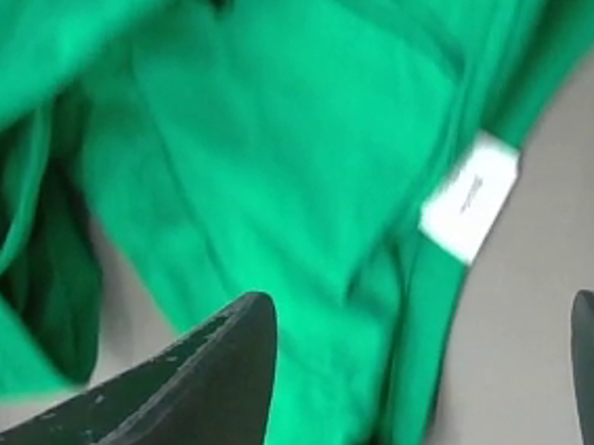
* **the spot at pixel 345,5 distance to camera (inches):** 9
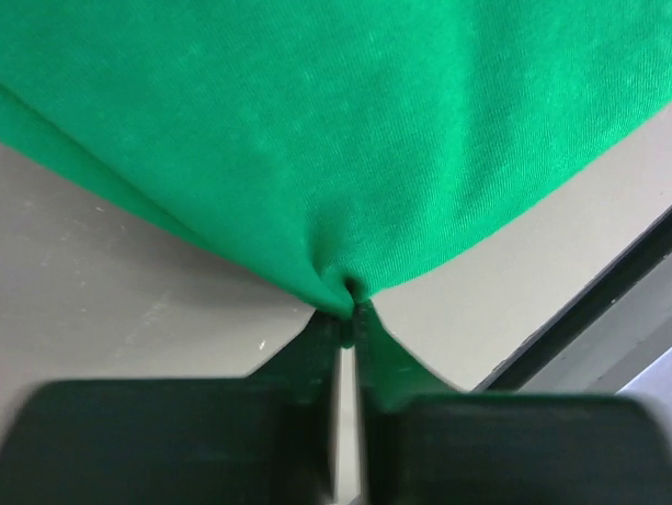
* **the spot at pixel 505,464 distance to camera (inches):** 1
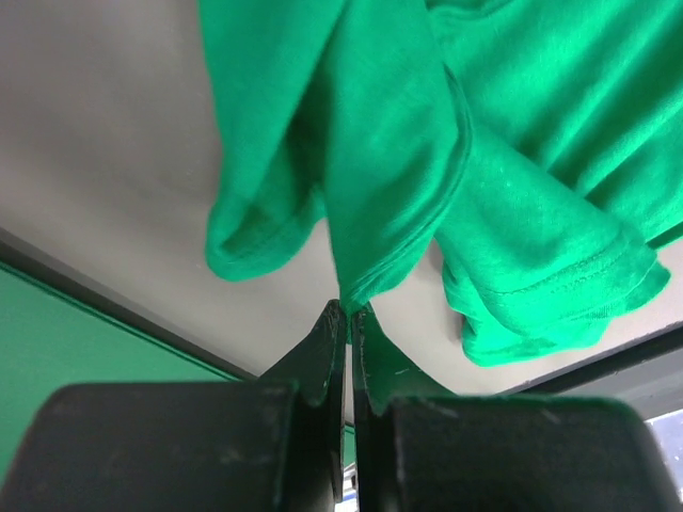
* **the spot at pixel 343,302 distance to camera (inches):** 5
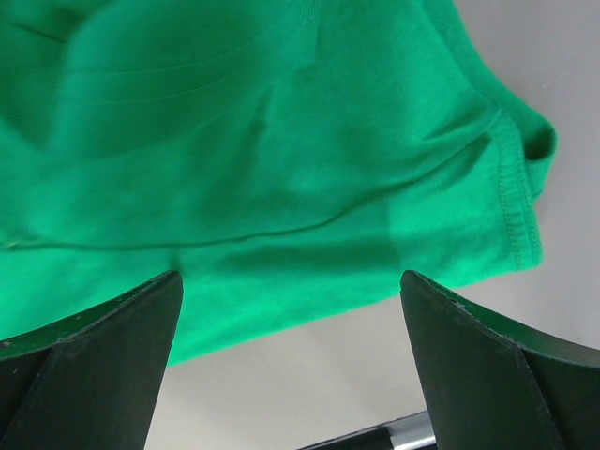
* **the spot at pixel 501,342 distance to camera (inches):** 3
